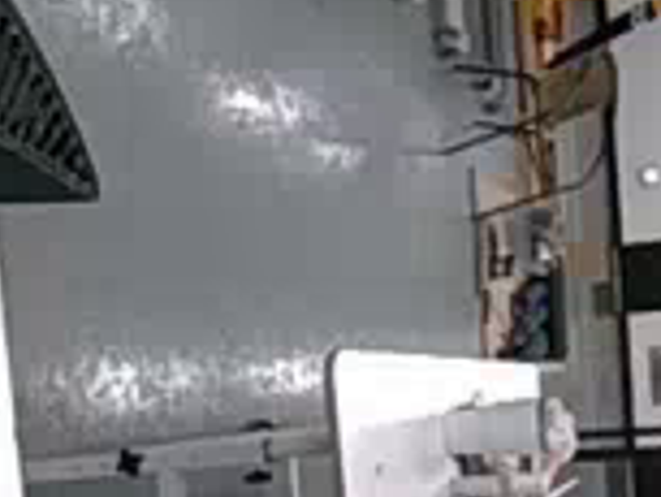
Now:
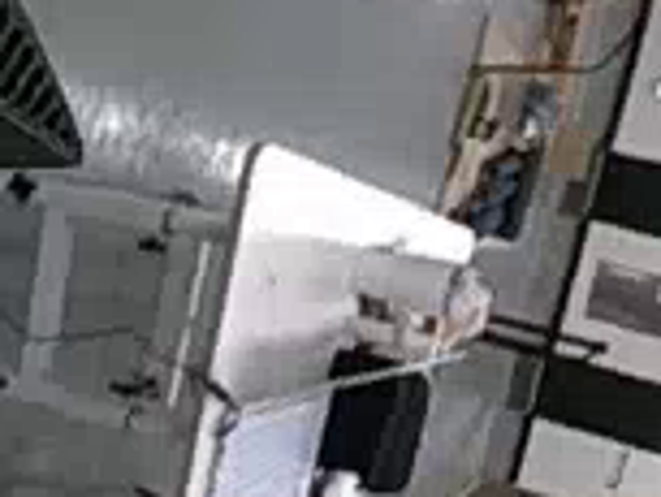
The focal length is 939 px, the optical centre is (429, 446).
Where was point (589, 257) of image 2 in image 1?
[638, 348]
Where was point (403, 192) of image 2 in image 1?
[455, 350]
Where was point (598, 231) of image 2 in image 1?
[638, 321]
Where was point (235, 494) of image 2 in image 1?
out of view
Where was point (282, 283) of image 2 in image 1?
[388, 469]
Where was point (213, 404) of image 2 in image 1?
out of view
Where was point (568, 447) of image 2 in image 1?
out of view
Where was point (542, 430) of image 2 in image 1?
out of view
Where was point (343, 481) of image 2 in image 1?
out of view
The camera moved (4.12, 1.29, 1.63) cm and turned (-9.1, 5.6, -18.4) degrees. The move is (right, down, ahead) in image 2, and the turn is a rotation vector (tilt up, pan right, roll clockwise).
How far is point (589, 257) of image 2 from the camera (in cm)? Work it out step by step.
In image 1: (638, 348)
Lens distortion: small
Without the rotation = (638, 348) rotated by (9.1, -5.6, 18.4) degrees = (593, 257)
Shift in x = 593 - 589 = 4 px, too small to triangulate
Depth by eye: about 941.0 cm
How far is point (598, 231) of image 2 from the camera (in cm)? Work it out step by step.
In image 1: (638, 321)
Lens distortion: small
Without the rotation = (638, 321) rotated by (9.1, -5.6, 18.4) degrees = (602, 231)
Shift in x = 602 - 598 = 4 px, too small to triangulate
Depth by eye: about 935.9 cm
